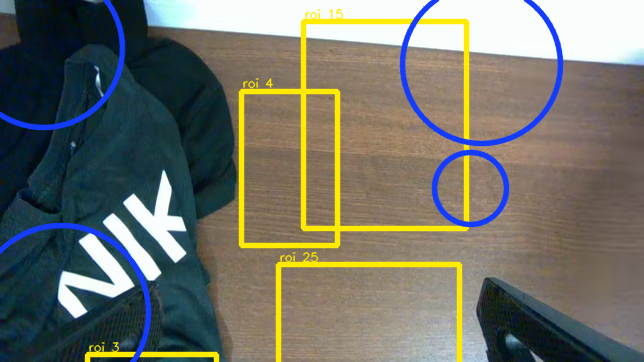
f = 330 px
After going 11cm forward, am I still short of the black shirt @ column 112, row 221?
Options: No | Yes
Yes
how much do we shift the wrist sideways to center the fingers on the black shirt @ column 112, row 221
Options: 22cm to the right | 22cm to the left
22cm to the left
